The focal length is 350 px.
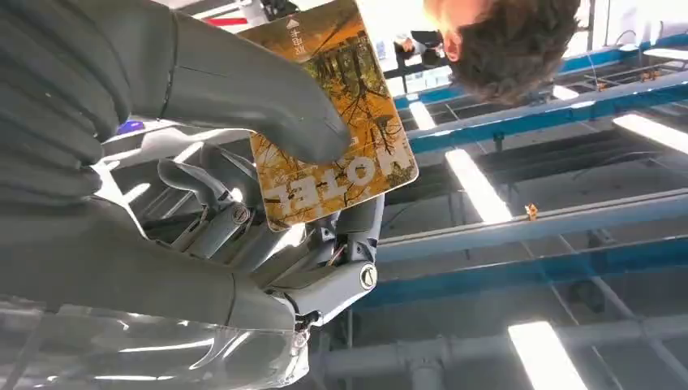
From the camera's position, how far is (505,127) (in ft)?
12.536

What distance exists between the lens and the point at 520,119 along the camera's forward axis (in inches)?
147.24

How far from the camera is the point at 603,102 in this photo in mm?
3307
